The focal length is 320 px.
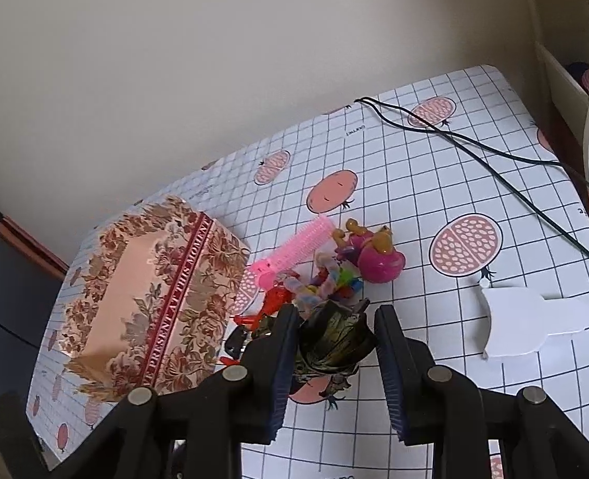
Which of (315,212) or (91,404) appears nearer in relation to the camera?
(315,212)

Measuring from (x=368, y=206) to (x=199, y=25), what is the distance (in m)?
0.417

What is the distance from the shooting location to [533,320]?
170 mm

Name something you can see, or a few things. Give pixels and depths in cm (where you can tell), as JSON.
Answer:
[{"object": "black cable", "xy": [506, 181]}, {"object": "floral cardboard box", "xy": [156, 294], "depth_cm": 29.3}, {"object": "white gridded cloth", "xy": [432, 185], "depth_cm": 31.2}, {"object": "pink comb", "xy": [294, 252], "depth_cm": 34.1}, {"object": "magenta round toy", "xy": [380, 260], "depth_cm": 25.8}]

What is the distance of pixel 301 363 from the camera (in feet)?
0.389

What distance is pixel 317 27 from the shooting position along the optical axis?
415 millimetres

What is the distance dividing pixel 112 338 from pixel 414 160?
50.6 cm

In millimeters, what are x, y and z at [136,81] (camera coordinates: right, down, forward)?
(-335, -316, 542)

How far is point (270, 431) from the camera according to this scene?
2.72 inches

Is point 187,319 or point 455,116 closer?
point 187,319

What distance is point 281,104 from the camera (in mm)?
547

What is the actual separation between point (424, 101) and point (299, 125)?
22.1 cm

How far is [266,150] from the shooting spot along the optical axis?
0.544 m

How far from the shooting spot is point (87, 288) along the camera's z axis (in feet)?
1.348

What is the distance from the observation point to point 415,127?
37.6 cm

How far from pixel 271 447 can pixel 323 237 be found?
8.69 inches

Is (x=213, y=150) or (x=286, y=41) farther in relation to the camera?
(x=213, y=150)

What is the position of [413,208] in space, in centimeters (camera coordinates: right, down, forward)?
(12.1, -3.2, 31.0)
